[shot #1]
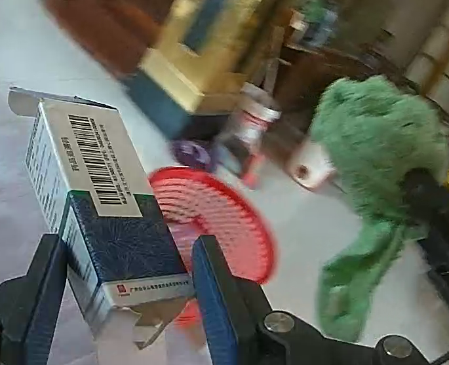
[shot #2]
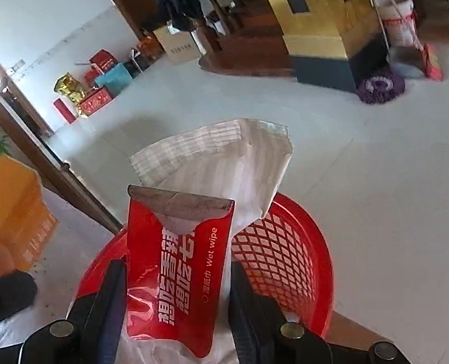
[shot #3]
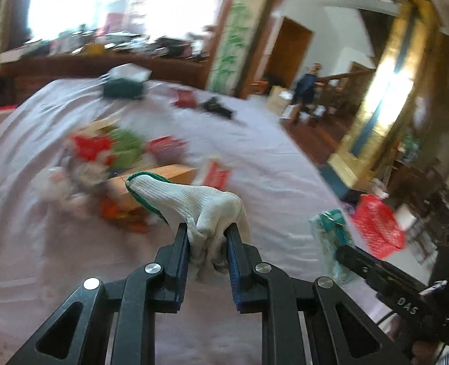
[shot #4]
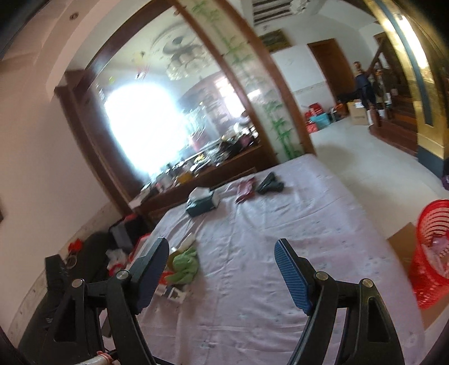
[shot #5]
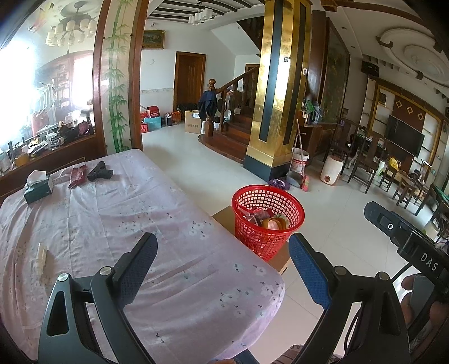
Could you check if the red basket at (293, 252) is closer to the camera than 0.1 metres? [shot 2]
No
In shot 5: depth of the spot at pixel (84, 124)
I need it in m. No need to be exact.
0.7
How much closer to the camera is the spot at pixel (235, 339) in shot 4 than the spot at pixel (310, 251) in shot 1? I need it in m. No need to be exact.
2.0
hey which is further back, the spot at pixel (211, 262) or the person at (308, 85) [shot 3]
person at (308, 85)
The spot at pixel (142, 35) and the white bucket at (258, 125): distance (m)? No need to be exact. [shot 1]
1.0
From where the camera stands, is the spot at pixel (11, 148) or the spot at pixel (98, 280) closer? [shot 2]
spot at pixel (98, 280)
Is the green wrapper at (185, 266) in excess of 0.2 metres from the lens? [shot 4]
Yes
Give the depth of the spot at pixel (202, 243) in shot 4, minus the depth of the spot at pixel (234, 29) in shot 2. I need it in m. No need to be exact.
-2.1
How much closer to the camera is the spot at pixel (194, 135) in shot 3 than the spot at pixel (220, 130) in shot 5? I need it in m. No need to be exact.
2.6
